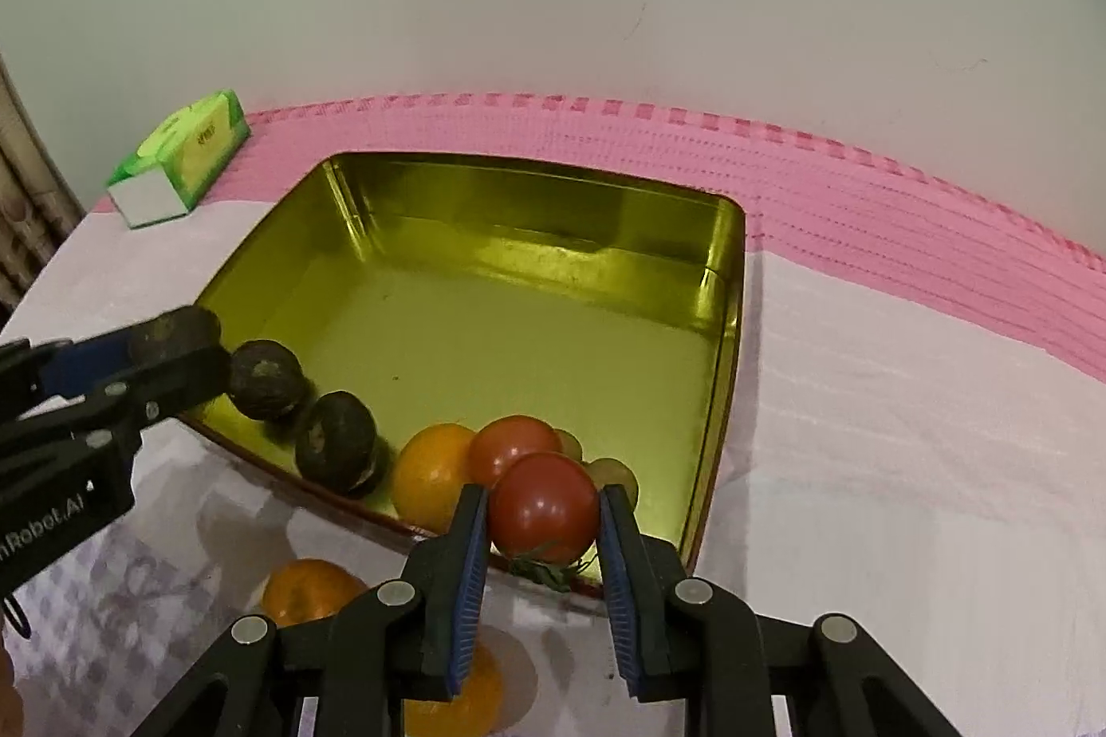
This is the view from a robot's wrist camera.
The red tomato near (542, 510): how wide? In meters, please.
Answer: 0.026 meters
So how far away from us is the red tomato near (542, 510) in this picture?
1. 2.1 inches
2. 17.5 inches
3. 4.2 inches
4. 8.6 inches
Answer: 3
